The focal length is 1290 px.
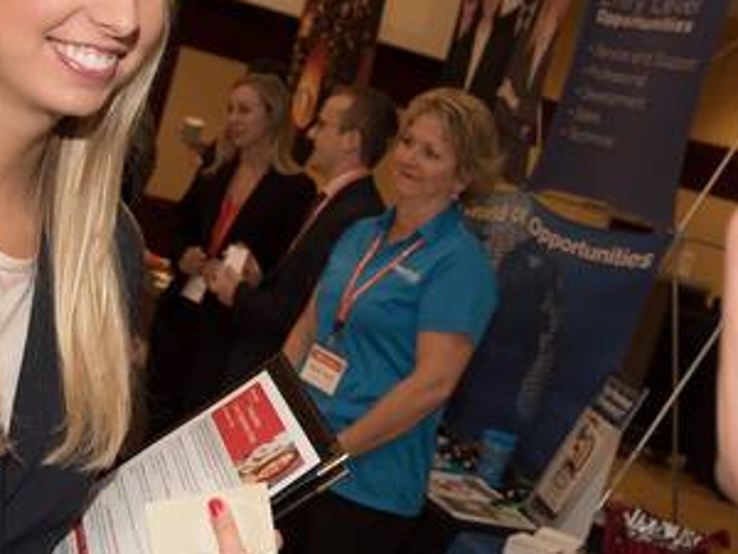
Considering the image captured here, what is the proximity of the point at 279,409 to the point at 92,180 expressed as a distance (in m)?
0.44

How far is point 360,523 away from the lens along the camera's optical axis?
137 inches

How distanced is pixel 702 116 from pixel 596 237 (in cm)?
799

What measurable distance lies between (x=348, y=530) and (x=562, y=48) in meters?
7.43

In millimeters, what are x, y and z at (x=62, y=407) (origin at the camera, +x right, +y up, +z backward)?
(-381, -163, -1659)

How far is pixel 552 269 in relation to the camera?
13.4 feet

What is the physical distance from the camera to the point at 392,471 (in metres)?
3.46

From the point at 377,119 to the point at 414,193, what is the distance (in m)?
0.94

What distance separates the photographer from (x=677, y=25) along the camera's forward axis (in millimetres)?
3762

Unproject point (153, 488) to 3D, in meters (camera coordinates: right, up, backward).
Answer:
(-0.27, -0.26, -1.65)

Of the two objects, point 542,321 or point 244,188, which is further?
point 244,188

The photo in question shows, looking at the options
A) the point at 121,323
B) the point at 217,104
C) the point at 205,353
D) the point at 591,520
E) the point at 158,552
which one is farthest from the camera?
the point at 217,104

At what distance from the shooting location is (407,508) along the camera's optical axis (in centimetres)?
349

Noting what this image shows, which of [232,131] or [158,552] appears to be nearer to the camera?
[158,552]

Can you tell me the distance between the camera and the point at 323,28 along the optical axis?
714cm

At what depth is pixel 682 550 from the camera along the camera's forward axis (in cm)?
299

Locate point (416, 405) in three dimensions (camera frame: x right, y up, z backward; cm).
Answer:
(13, -33, -338)

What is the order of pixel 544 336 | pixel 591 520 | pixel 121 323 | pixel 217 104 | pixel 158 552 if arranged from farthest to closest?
pixel 217 104
pixel 544 336
pixel 591 520
pixel 121 323
pixel 158 552

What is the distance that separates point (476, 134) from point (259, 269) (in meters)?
1.32

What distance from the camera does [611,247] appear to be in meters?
3.83

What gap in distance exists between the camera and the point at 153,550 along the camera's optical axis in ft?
4.93

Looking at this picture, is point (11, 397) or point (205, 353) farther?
point (205, 353)

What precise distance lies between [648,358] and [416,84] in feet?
12.0
